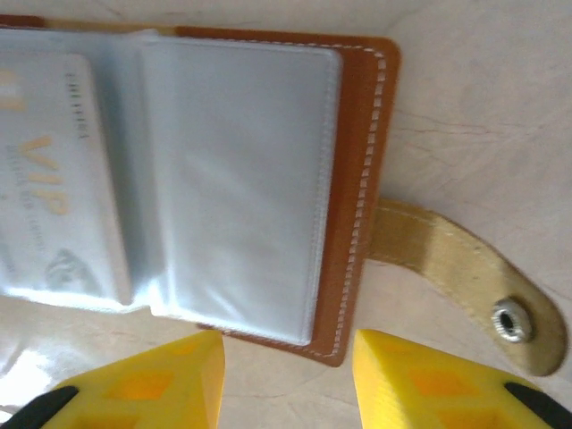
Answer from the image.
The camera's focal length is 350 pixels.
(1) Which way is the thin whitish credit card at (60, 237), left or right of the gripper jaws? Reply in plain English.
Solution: Horizontally, the thin whitish credit card at (60, 237) is offset from the gripper to the left.
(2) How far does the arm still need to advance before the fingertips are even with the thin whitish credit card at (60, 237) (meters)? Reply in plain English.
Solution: Only counting the approach direction, the thin whitish credit card at (60, 237) is forward of the fingertip plane by 0.038 m.
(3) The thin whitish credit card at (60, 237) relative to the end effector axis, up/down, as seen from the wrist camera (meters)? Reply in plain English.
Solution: The up/down offset of the thin whitish credit card at (60, 237) from the tool axis, in the gripper's frame, is 0.012 m up.
